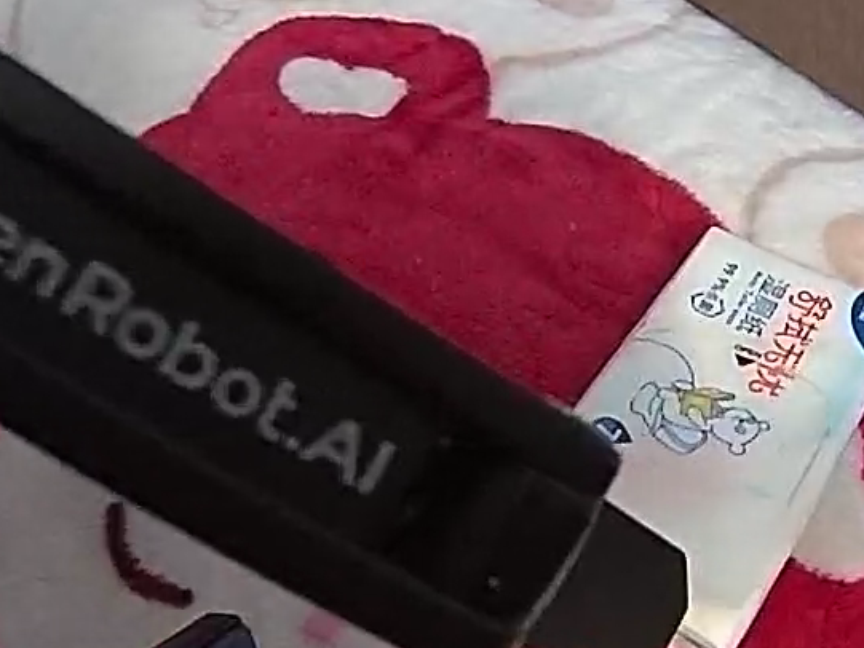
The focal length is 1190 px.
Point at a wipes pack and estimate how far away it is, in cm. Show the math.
Position in the image: (733, 404)
Edges: (596, 381), (820, 495)
Apparent span = √((820 − 596)² + (495 − 381)²) = 251 px
True span ≈ 4.2 cm
Depth = focal length × true span ÷ apparent span = 1190 × 4.2 ÷ 251 = 19.9 cm
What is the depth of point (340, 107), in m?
0.290
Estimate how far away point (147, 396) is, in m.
0.079
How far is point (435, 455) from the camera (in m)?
0.094
